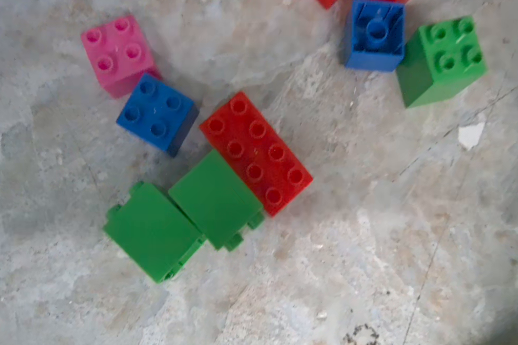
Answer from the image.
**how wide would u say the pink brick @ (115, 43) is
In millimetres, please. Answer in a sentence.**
Edge to edge, the pink brick @ (115, 43) spans 32 millimetres.

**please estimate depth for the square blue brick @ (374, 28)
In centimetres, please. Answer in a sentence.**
The camera sees the square blue brick @ (374, 28) at a depth of 21.5 centimetres.

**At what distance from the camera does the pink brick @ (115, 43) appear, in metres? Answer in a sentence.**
From the viewpoint of this photo, the pink brick @ (115, 43) is 0.200 metres away.

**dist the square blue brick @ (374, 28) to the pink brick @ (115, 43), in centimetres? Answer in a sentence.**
As the crow flies, the square blue brick @ (374, 28) to the pink brick @ (115, 43) is 15.1 centimetres.

